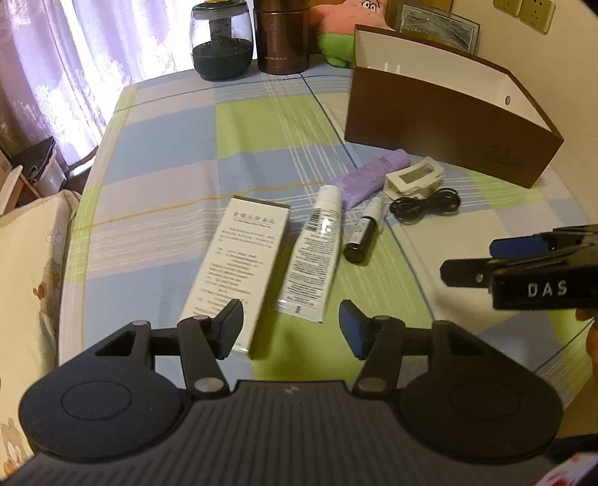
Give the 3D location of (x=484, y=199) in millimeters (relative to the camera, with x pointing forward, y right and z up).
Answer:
(322, 273, 55)

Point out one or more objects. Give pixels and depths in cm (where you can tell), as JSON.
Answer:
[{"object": "dark glass jar", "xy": [221, 40]}, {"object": "purple tube", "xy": [369, 175], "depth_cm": 31.4}, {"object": "coiled black cable", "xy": [424, 203]}, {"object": "small dark spray bottle", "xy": [364, 233], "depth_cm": 26.6}, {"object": "brown organizer box", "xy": [448, 138], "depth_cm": 32.0}, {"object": "white clip", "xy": [413, 179], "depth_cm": 31.6}]

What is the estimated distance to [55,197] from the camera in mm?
676

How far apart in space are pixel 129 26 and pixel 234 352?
1499 millimetres

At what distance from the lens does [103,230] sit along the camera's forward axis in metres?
0.286

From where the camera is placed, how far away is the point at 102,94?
109.0cm

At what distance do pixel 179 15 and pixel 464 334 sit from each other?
5.007 feet

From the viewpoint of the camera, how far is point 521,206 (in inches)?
12.52

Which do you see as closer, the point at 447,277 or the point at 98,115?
the point at 447,277

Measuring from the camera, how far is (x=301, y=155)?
35.6 centimetres

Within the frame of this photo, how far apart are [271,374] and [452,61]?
1.970 feet

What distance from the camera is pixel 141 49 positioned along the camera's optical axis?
39.69 inches

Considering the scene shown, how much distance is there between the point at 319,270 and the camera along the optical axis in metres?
0.258

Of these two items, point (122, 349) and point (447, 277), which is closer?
point (122, 349)

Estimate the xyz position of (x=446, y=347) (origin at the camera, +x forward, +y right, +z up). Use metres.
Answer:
(0.071, 0.047, -0.033)

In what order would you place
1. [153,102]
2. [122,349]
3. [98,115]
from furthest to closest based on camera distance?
[98,115]
[153,102]
[122,349]

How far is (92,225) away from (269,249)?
24.2cm

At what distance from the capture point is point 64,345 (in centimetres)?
20.7
